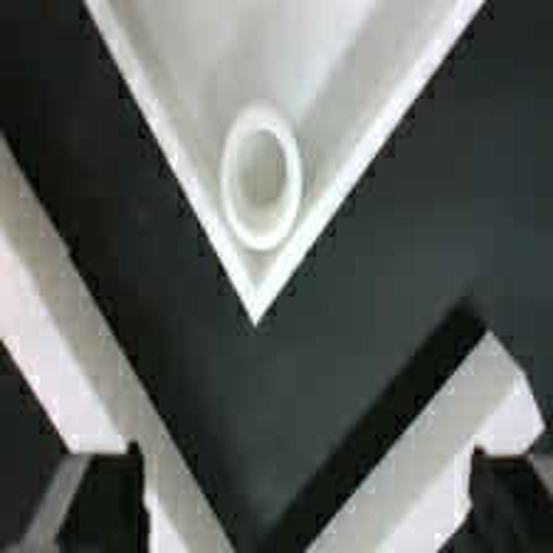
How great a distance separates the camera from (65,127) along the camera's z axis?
0.178m

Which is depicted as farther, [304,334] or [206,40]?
[304,334]

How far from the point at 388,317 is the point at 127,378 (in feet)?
0.432

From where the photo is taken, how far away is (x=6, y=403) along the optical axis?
199 millimetres

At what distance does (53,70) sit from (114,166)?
0.034 m

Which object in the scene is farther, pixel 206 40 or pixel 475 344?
pixel 475 344

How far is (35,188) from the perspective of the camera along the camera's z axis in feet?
0.598

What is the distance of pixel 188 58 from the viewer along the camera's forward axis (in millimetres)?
174

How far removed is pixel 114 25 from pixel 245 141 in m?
0.060

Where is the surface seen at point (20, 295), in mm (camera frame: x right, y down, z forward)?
(-109, 5, 164)

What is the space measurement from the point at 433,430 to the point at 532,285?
6.5cm

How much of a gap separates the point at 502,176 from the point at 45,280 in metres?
0.213

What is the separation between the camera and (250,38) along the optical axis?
0.173 m

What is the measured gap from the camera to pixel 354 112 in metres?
0.181

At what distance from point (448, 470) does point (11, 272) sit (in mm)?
199

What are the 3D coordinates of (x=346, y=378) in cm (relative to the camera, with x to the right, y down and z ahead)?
(3.5, 3.1, 20.3)

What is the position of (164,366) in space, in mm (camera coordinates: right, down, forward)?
(-59, 27, 199)

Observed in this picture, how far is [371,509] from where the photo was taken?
0.202 meters

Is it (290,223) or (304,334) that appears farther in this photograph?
(304,334)

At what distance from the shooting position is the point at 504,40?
17.8 cm

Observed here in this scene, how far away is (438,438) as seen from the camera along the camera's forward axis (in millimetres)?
194
